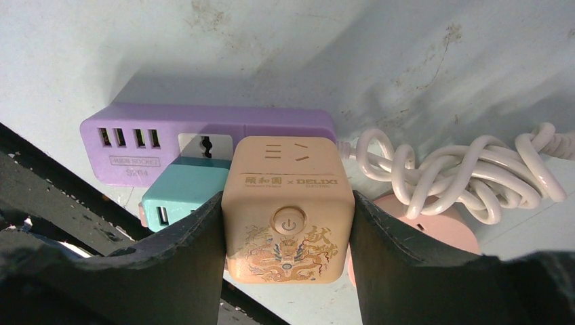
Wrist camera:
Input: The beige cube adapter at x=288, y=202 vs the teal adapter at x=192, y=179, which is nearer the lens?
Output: beige cube adapter
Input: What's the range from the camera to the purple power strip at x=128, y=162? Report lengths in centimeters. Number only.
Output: 18.7
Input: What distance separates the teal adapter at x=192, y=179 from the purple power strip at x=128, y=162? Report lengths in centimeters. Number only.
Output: 5.6
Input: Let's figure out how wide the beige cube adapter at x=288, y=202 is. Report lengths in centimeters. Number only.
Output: 5.3
